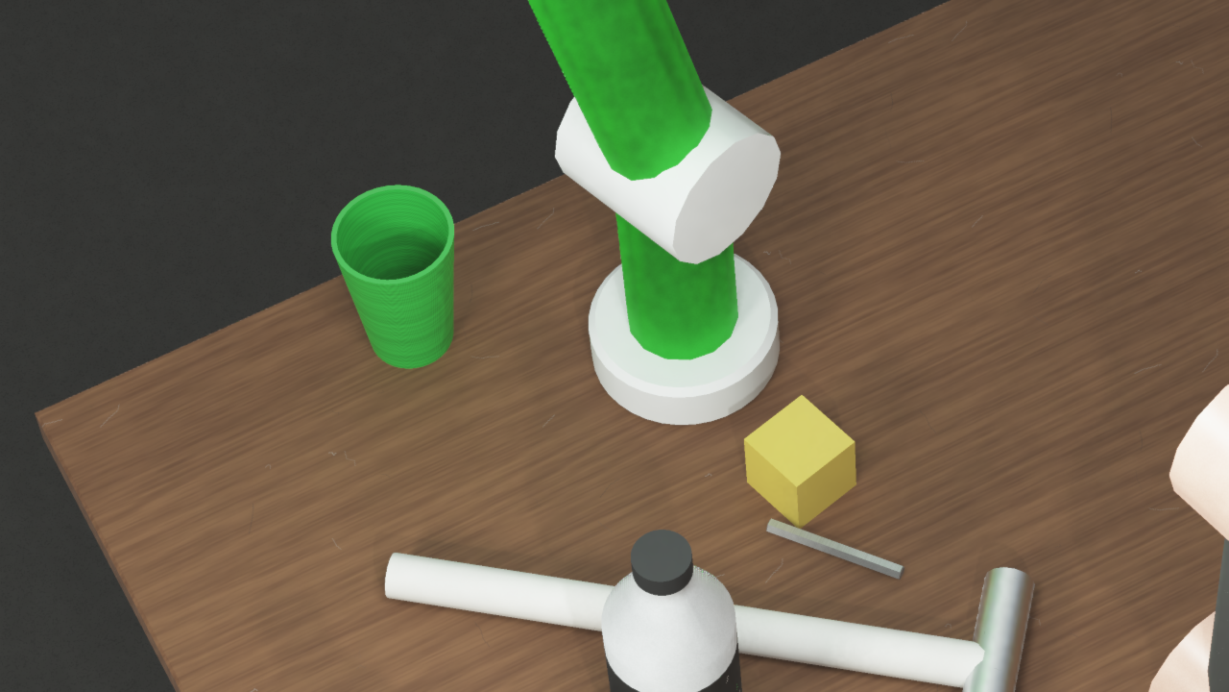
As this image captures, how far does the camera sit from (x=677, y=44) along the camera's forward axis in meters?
1.940

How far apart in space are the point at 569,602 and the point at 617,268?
215 millimetres

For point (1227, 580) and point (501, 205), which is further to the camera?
point (501, 205)

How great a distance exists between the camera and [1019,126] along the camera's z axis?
227.3 cm

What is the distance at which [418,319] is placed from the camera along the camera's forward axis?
84.93 inches

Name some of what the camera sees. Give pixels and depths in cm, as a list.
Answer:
- block (800, 461): 209.7 cm
- cup (399, 271): 220.6 cm

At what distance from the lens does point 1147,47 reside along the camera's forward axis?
7.546 ft

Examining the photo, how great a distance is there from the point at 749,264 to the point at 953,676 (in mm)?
283

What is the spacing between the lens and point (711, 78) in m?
3.300

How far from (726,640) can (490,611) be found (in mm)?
208

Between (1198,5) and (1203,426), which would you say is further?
(1198,5)

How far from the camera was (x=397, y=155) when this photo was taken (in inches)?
128.97

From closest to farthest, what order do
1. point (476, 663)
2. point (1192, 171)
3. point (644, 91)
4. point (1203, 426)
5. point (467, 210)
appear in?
point (1203, 426), point (644, 91), point (476, 663), point (1192, 171), point (467, 210)

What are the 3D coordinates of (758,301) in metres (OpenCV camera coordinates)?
(0.080, -0.025, 2.170)

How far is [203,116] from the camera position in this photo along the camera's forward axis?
331.5 cm

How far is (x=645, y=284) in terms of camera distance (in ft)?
6.892

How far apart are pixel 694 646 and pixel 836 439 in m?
0.230

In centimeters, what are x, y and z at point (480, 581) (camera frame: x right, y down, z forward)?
(-7.2, 12.7, 208.7)
